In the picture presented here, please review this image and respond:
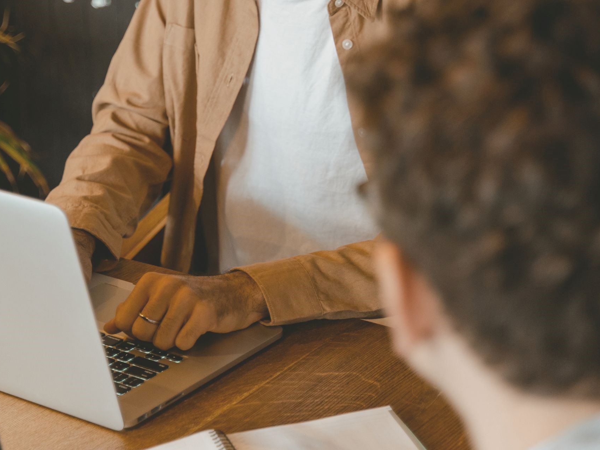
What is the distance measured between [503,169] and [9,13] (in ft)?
8.04

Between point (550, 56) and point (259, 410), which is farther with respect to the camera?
point (259, 410)

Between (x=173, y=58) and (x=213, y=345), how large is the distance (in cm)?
83

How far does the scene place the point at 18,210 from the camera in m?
0.66

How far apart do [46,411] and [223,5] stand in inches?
39.7

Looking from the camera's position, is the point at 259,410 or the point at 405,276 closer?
the point at 405,276

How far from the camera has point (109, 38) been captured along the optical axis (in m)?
2.17

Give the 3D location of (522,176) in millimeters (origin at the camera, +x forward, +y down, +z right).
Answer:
(307, -23, 107)

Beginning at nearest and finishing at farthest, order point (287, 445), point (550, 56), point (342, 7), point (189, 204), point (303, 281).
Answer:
point (550, 56), point (287, 445), point (303, 281), point (342, 7), point (189, 204)

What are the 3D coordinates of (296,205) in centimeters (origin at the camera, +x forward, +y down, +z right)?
(152, -5, -1)

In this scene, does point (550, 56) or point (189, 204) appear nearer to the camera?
point (550, 56)

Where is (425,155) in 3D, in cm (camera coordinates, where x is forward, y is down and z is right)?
(34, -4, 7)

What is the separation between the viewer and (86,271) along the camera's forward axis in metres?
1.10

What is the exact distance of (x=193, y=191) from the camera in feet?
5.09

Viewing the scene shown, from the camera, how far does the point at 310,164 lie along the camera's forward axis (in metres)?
1.46

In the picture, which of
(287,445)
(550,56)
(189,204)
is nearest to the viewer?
(550,56)

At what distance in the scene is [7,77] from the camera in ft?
7.83

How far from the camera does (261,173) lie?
1.53m

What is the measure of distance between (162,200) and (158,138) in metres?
0.28

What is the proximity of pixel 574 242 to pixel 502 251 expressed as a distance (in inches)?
1.4

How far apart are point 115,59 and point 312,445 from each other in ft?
3.83

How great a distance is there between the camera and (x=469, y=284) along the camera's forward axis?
36 centimetres

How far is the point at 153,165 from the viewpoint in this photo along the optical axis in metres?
1.50
